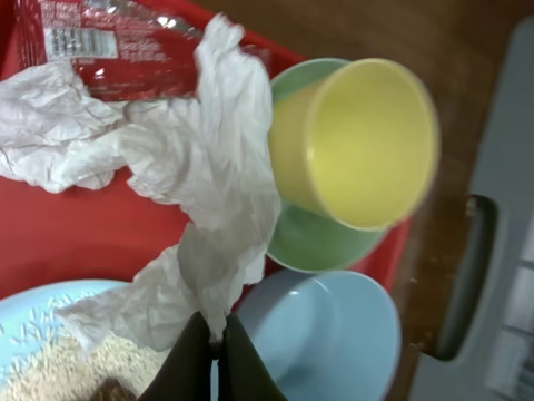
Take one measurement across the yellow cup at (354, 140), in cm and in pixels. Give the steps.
Real size ≈ 7.1 cm
Endpoints: (354, 62), (354, 227)
Size in pixels = 227 - 62 = 165 px
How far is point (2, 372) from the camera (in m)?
0.190
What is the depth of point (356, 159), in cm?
18.5
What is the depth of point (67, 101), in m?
0.159
